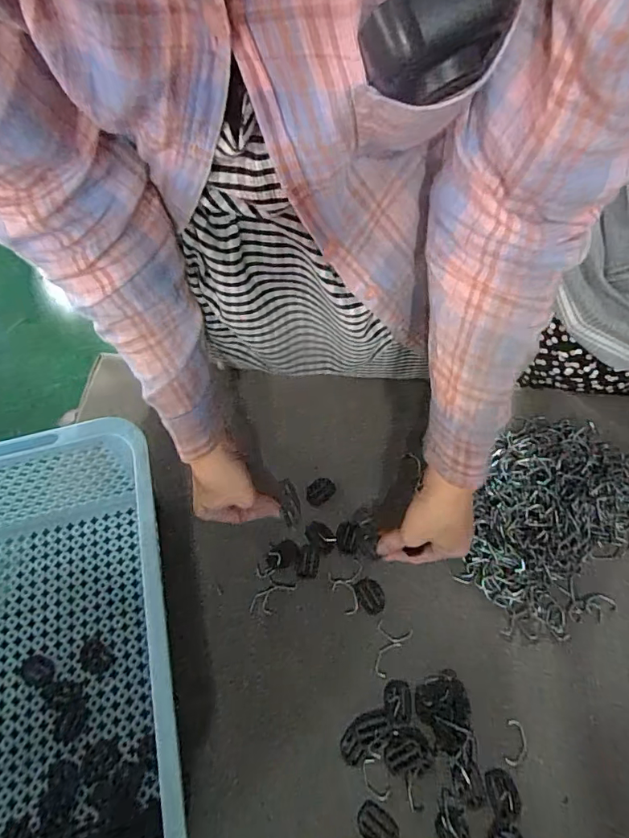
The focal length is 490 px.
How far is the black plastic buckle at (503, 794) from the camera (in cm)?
41.8
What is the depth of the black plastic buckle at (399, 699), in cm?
45.4
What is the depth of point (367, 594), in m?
0.496
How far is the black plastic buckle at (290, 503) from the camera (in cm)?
54.5
